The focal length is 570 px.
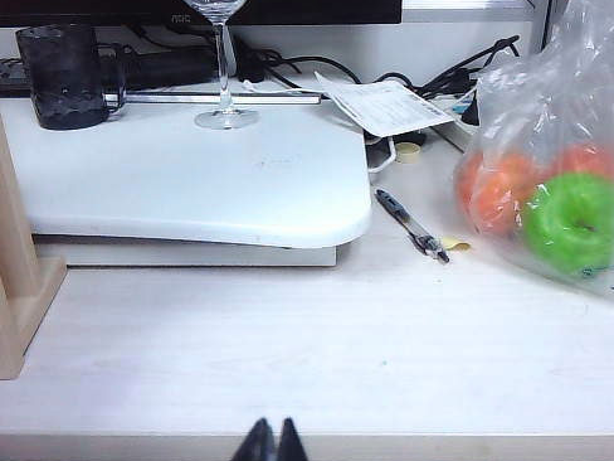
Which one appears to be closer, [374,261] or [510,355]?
[510,355]

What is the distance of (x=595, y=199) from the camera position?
408 mm

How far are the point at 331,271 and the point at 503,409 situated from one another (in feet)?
0.584

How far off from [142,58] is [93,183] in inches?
12.37

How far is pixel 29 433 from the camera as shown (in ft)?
1.117

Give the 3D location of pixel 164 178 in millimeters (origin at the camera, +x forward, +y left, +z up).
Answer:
(503, 124, 46)

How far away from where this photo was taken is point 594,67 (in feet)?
1.294

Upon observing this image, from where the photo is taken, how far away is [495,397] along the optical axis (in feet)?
1.128

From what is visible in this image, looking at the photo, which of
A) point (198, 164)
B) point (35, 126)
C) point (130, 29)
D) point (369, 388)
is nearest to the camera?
point (369, 388)

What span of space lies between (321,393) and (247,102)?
43.0cm

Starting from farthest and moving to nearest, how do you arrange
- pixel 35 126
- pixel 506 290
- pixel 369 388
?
pixel 35 126
pixel 506 290
pixel 369 388

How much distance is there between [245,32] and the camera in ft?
2.636

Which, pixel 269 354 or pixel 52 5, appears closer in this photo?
pixel 269 354

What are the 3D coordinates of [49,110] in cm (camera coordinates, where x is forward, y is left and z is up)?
(61.5, 27.2, 12.8)

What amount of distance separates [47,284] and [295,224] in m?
0.191

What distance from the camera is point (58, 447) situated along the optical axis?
1.125ft

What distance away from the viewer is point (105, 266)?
0.484m

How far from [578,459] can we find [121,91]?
1.947ft

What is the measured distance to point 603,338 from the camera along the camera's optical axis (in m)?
0.387

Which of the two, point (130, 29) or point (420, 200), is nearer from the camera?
point (420, 200)

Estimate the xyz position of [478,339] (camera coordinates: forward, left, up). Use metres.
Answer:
(0.391, -0.117, -0.074)

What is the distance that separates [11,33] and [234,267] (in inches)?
23.00

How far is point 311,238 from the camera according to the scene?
1.390 ft
